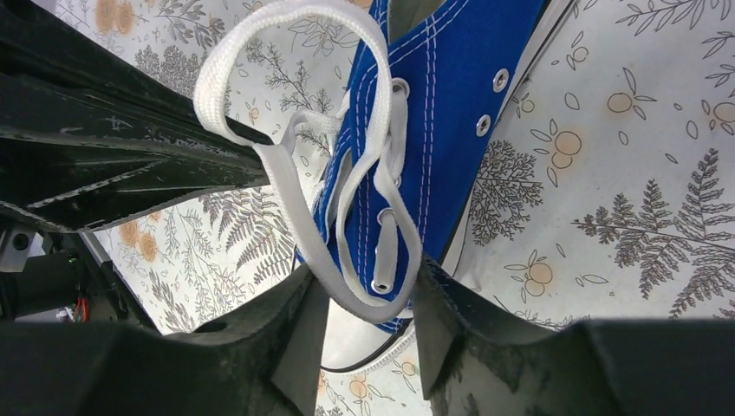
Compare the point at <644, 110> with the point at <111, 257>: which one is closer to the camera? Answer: point at <644, 110>
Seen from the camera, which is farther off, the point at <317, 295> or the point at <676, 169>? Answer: point at <676, 169>
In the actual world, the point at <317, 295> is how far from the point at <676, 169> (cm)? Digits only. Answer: 14.5
